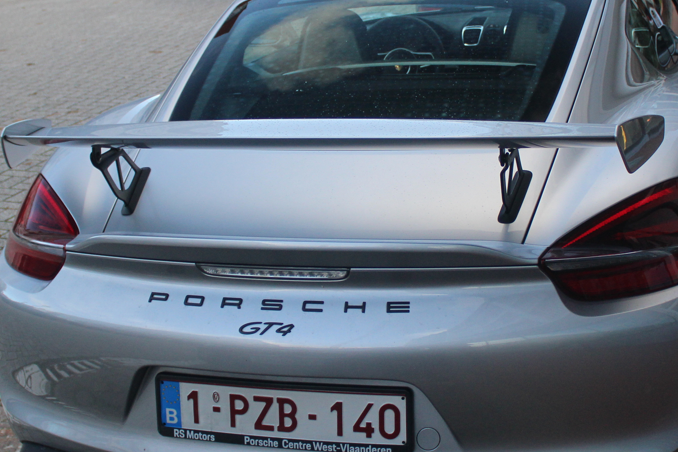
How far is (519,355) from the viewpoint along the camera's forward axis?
7.06 ft

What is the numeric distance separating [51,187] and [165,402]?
0.68 metres

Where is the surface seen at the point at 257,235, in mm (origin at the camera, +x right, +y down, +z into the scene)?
(-173, 20, 2302)

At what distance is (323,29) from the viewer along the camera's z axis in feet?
10.9

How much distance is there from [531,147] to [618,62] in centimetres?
98

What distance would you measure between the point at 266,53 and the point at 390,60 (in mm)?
398

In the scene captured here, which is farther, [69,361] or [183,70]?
[183,70]

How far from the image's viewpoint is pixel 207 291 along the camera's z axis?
2339 millimetres

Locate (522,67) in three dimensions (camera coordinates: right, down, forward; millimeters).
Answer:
(514, -443, 2963)

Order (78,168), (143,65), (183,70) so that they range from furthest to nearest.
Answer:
(143,65) > (183,70) > (78,168)

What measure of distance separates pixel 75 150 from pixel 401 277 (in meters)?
1.14

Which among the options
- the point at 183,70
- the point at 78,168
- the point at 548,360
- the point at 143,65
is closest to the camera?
the point at 548,360

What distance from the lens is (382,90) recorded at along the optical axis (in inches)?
118

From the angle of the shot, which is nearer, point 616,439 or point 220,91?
point 616,439

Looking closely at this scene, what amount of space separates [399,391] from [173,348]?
19.4 inches

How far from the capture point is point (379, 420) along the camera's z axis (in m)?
2.23

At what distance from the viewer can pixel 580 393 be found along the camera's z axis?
2182 millimetres

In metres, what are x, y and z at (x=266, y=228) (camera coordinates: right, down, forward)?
(-0.15, 0.00, 2.31)

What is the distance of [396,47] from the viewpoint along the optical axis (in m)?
3.22

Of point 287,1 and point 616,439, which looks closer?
point 616,439

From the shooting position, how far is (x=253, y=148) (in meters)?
2.53

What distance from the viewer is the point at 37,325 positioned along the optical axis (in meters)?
2.53

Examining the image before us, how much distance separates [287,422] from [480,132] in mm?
737
